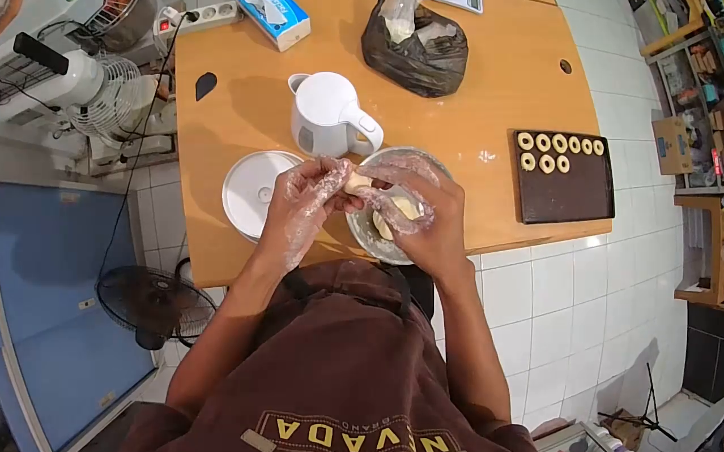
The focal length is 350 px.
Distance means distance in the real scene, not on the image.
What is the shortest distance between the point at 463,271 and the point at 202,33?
31.91 inches

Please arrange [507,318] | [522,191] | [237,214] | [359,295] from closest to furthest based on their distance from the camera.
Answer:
[359,295] → [237,214] → [522,191] → [507,318]

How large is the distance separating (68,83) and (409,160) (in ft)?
3.437

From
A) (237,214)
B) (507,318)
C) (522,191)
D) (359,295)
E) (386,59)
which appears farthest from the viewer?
(507,318)

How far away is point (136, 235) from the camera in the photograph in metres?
1.338

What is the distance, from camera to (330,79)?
57.0 cm

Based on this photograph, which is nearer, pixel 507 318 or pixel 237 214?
pixel 237 214

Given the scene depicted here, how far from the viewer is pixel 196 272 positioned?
749 mm

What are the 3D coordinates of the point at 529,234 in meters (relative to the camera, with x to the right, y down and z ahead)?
(0.438, 0.017, 0.832)

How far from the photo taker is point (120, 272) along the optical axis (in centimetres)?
105.4

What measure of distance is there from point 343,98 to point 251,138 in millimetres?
301

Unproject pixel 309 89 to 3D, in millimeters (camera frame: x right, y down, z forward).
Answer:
(-84, -236, 565)

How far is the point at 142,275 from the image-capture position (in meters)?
1.101

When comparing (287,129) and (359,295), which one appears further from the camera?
(287,129)

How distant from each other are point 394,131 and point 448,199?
52.3 cm

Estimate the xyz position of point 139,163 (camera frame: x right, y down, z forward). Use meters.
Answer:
(-1.022, -0.309, 1.368)

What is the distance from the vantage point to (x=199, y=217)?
2.438 ft

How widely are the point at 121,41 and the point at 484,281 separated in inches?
76.11

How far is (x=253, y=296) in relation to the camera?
13.97 inches

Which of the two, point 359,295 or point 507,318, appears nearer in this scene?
point 359,295

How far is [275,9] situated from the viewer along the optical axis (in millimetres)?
651

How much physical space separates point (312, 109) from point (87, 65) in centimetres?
80.4

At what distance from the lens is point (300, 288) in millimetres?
501
